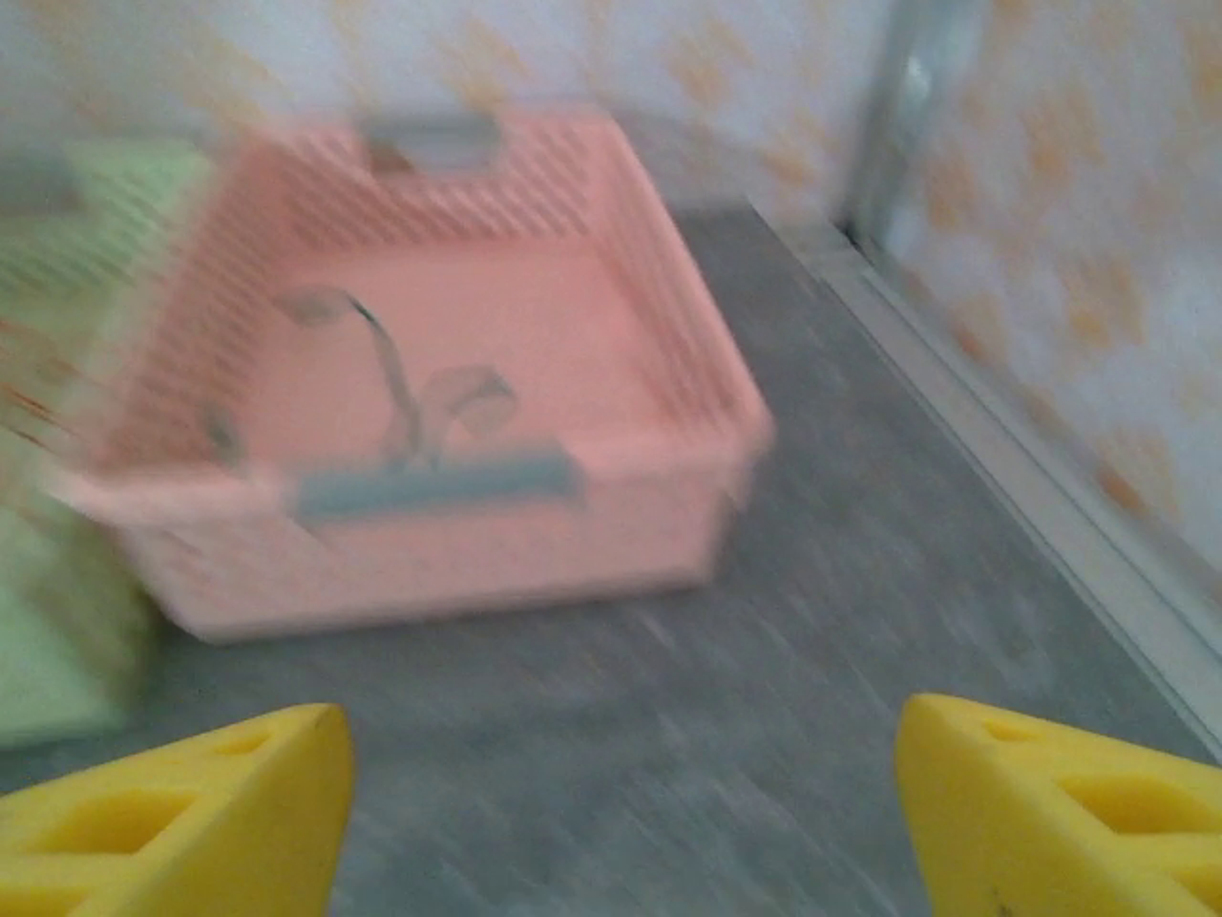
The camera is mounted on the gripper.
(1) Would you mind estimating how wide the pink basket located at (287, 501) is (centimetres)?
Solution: 20.5 centimetres
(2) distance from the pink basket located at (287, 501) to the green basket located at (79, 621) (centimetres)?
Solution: 7.5 centimetres
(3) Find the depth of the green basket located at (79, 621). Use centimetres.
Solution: 21.5 centimetres
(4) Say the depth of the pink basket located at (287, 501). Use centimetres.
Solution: 20.5 centimetres
